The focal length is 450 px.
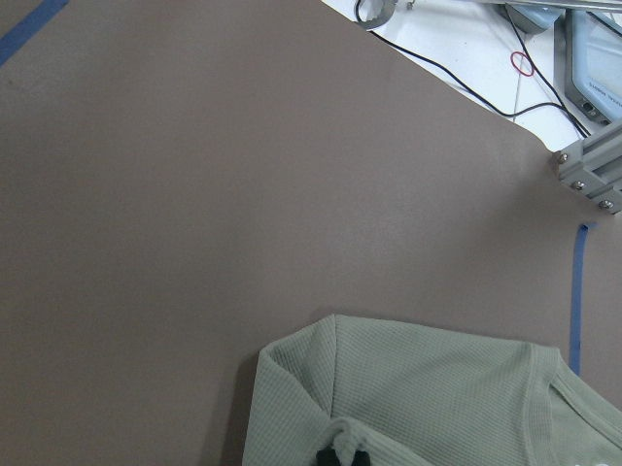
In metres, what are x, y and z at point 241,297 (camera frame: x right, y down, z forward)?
(-0.036, 0.032, 0.233)

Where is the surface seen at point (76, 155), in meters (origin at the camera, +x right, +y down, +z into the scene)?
(-0.119, -0.040, 0.228)

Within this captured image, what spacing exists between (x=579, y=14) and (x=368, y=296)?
2.304 ft

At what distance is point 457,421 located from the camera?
25.6 cm

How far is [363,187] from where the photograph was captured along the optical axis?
0.967ft

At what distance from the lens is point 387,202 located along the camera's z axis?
298 millimetres

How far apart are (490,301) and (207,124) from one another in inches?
8.43

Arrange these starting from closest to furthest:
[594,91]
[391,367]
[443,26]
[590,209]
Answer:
[391,367], [590,209], [443,26], [594,91]

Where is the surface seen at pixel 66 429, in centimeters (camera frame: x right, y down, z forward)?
(-10.0, 8.0, 18.4)

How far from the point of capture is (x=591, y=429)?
29.4 cm

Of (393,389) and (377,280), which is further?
(377,280)

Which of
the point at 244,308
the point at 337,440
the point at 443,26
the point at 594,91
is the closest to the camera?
the point at 337,440

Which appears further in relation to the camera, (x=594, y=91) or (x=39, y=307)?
(x=594, y=91)

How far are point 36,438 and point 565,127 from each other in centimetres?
67.1

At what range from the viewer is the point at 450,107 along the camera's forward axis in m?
0.36

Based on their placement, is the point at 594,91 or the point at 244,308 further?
the point at 594,91

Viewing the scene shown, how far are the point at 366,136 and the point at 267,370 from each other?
0.17m

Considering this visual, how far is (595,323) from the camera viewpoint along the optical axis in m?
0.34

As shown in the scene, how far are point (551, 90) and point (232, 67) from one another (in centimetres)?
53.0

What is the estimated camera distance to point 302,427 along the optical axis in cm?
20.4

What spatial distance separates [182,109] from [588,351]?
0.32 metres

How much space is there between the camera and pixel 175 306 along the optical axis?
8.64 inches

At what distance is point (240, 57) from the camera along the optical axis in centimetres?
29.4
